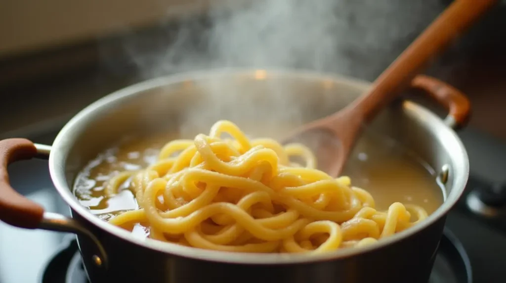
Q: What distance separates the pot handle near [445, 99] from the camera? Tell me briefly.
A: I'd estimate 548 mm.
